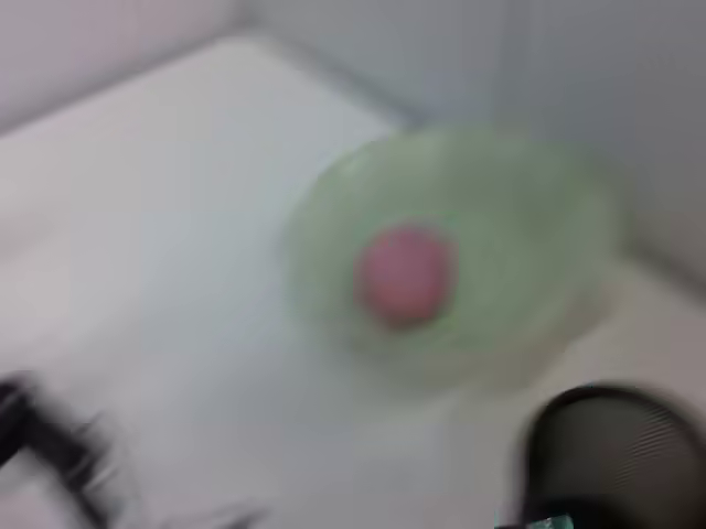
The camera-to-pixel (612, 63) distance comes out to 45 cm.
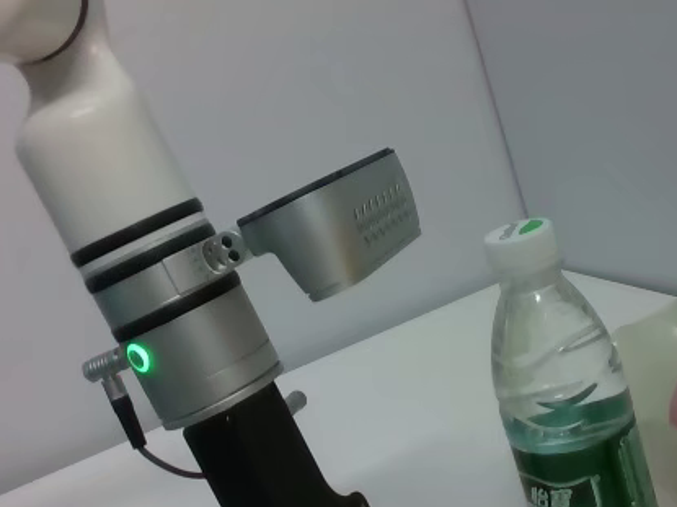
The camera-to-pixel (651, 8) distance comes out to 70 cm.
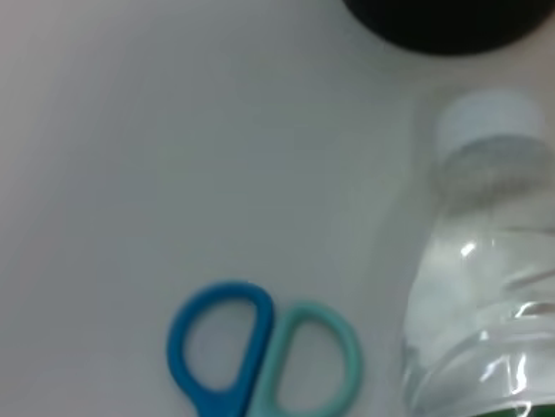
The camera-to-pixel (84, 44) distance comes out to 29 cm.
